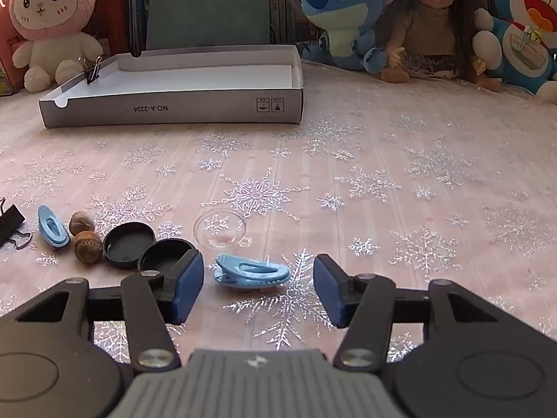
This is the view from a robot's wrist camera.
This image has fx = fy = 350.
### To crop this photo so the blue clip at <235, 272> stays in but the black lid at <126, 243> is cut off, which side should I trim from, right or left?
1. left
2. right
1.

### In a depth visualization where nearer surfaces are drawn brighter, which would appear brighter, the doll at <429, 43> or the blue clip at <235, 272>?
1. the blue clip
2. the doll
1.

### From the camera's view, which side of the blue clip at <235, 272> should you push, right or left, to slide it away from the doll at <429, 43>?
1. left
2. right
2.

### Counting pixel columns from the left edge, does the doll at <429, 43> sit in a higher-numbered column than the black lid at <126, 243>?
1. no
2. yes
2.

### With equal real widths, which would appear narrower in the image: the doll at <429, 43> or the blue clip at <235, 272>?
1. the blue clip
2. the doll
2.

